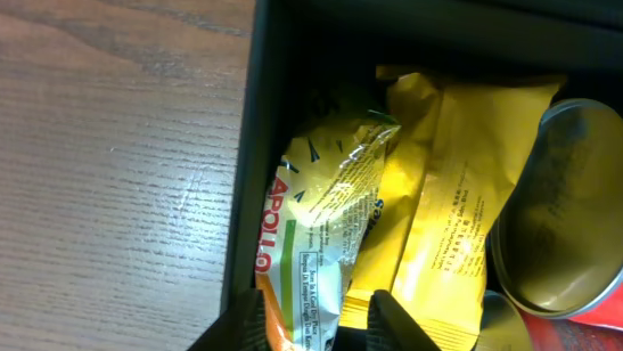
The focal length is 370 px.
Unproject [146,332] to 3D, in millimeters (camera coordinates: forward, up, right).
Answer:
(182, -78, -82)

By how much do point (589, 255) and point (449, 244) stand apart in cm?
3.9

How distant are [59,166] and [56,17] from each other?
6.1cm

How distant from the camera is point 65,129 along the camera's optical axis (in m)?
0.155

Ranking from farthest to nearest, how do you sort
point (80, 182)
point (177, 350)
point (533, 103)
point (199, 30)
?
point (177, 350), point (80, 182), point (199, 30), point (533, 103)

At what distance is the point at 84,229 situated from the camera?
168 millimetres

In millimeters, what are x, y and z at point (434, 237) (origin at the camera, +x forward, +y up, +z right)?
(125, -21, 42)

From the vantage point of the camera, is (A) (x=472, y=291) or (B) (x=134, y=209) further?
(B) (x=134, y=209)

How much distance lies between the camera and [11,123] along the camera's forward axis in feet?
0.510

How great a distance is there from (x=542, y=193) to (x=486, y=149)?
0.025 meters

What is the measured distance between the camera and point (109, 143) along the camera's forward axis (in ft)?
0.510

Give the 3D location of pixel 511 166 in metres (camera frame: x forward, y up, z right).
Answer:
(0.120, 0.003, 0.065)

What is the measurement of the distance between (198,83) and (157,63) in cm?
1.8

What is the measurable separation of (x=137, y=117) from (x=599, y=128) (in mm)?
161

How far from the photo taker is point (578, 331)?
11.9cm

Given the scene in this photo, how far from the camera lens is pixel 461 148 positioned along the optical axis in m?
0.121

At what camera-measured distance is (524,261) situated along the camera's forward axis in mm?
124

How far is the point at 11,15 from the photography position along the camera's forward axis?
0.469 feet

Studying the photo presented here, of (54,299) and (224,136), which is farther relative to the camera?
(54,299)

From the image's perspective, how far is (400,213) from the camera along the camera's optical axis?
12.6 cm

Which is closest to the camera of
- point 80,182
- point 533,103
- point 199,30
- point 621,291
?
point 621,291

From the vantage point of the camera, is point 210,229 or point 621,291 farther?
point 210,229

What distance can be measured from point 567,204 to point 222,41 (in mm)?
131
